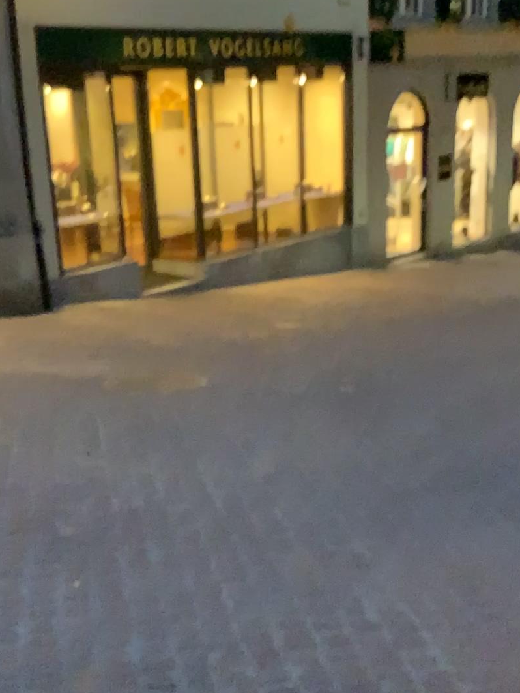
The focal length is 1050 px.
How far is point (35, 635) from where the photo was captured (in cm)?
306

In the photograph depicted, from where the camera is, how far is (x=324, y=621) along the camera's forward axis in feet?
10.3

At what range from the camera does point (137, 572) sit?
351 cm

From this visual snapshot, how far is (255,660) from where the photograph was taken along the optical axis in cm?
288

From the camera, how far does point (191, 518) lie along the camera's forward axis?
4020 mm

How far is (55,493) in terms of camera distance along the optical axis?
4311 millimetres

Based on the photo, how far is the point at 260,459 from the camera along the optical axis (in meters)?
4.77
